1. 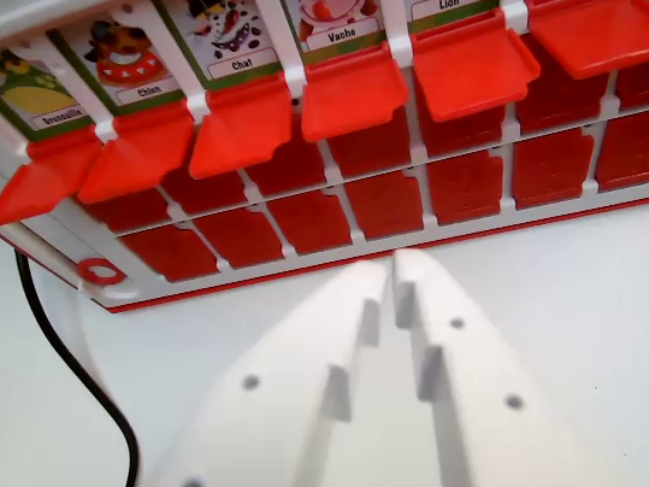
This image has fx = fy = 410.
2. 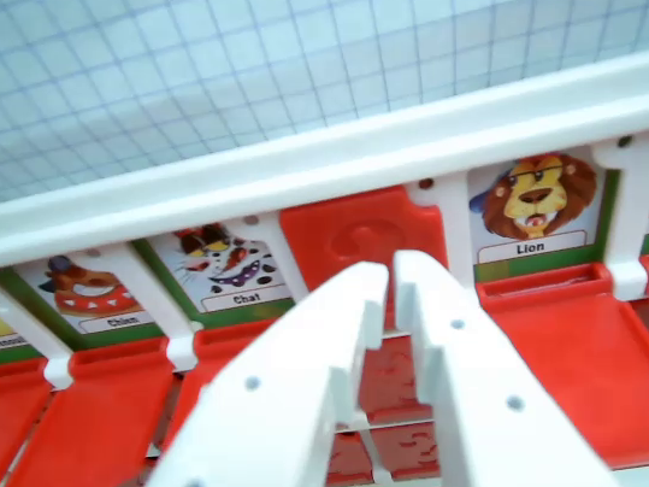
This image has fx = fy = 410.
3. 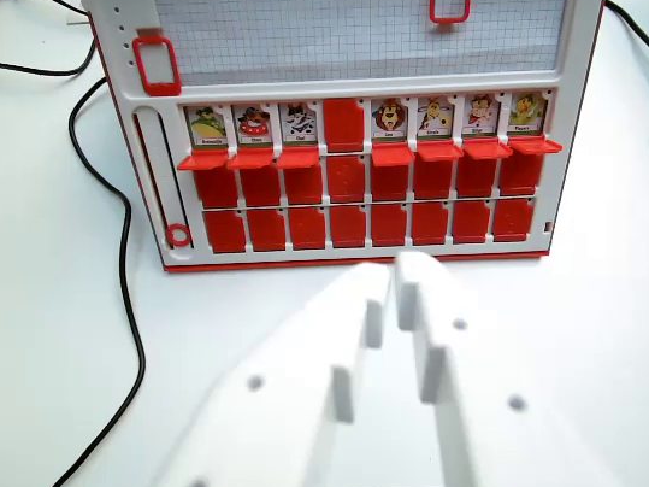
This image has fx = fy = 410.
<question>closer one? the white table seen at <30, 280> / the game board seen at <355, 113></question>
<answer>game board</answer>
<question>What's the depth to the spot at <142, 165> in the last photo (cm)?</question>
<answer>29.2</answer>
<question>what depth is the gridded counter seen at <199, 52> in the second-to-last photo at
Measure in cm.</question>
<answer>5.5</answer>
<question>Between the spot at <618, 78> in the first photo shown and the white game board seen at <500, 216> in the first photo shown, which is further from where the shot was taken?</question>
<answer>white game board seen at <500, 216> in the first photo shown</answer>
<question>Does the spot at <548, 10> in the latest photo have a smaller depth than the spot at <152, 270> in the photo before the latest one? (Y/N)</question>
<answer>N</answer>
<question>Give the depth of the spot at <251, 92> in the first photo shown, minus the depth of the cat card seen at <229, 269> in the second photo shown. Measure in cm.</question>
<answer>3.3</answer>
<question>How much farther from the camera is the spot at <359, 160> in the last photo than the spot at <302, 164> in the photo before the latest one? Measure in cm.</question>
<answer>22.3</answer>
